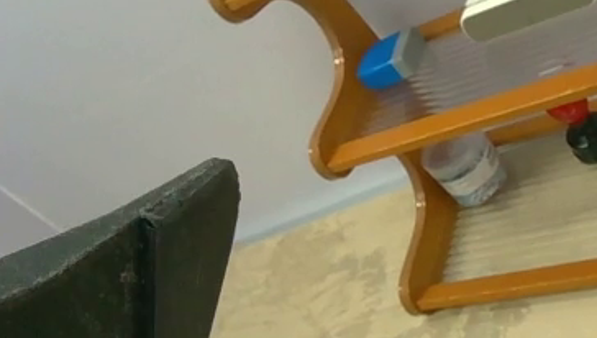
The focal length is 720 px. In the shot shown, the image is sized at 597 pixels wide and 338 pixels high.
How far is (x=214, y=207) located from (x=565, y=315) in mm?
428

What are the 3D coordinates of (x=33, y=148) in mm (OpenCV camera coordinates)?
(-295, -27, 897)

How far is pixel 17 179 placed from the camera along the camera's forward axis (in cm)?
95.6

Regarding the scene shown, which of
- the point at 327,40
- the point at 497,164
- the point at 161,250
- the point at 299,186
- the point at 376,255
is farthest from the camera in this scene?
the point at 299,186

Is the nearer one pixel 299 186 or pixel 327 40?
pixel 327 40

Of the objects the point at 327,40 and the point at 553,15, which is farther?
the point at 327,40

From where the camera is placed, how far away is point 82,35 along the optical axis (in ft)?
2.416

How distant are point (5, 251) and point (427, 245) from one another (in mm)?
570

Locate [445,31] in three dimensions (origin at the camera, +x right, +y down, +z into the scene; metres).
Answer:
(0.118, -0.111, 0.563)

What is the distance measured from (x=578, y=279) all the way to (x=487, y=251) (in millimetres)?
115

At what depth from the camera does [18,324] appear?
0.278 feet

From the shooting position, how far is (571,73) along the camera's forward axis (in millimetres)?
416

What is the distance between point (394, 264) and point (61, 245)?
23.09 inches

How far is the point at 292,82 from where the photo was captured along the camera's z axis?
0.707 metres

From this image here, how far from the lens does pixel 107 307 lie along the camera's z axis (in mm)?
103

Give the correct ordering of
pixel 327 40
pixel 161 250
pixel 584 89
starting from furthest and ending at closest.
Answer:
pixel 327 40 → pixel 584 89 → pixel 161 250

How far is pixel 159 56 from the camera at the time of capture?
0.728 meters

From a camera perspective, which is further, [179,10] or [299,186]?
[299,186]

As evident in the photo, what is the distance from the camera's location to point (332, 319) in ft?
2.265

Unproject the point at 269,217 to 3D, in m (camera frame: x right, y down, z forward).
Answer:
(-0.029, 0.055, 0.874)

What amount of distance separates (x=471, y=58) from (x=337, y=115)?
0.377 ft

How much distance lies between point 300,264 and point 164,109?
0.216m

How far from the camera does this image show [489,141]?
601 millimetres
